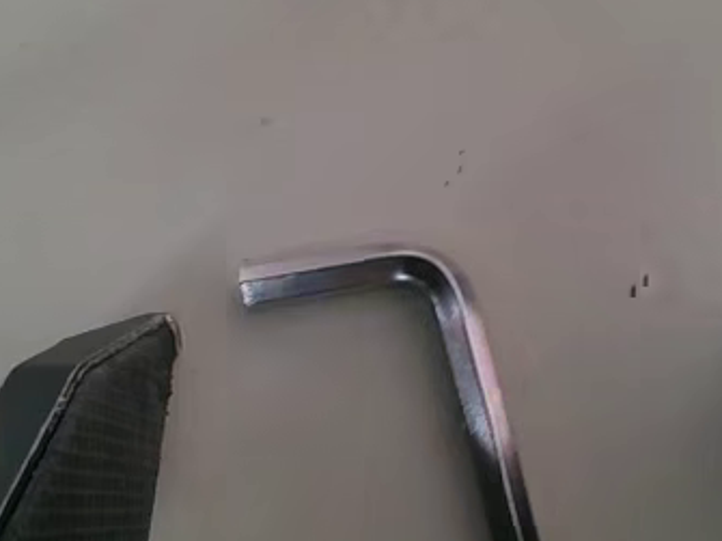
> Range to the spot at <177, 414>?
about 100 mm
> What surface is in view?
A plain, light greyish surface with small dark marks
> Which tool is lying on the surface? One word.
Allen-key
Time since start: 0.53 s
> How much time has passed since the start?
0.53 s have passed since the start.
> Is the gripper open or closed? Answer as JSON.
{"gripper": "open"}
> What distance is the loose hex key at <479, 393> from the camera at?
about 99 mm
